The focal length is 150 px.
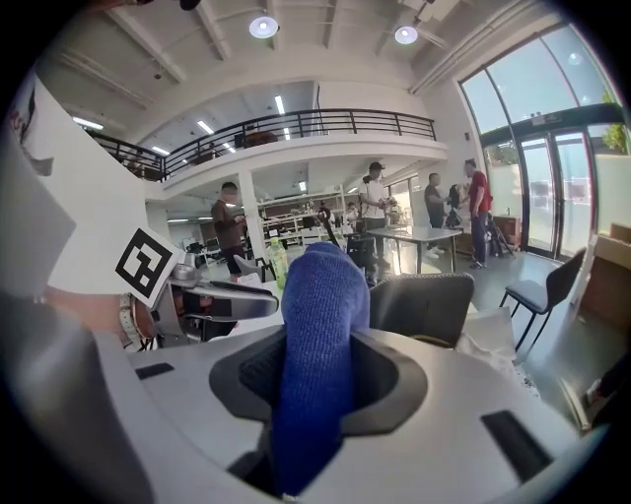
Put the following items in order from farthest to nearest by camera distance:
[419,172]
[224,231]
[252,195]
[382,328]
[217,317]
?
[419,172], [252,195], [224,231], [382,328], [217,317]

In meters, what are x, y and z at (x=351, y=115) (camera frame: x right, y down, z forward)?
(0.810, -3.420, 2.903)

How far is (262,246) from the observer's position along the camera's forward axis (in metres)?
3.324

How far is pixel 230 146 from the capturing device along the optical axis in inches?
127.70

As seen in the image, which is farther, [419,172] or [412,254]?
[419,172]

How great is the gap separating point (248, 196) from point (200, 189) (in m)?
1.857

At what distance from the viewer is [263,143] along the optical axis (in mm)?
3193

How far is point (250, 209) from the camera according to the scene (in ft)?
10.006

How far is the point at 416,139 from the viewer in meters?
2.846

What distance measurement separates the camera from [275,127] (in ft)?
9.980

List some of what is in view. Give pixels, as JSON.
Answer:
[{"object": "blue cloth", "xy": [317, 326]}]

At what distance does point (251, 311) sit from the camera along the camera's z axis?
0.511 ft

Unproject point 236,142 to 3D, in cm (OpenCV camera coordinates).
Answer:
(-224.2, -296.8, 316.6)

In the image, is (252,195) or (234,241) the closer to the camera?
(234,241)

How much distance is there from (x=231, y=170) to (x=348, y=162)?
2988mm

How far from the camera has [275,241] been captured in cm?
57.7

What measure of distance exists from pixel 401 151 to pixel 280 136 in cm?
306.2

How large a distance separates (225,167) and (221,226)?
2.049 m
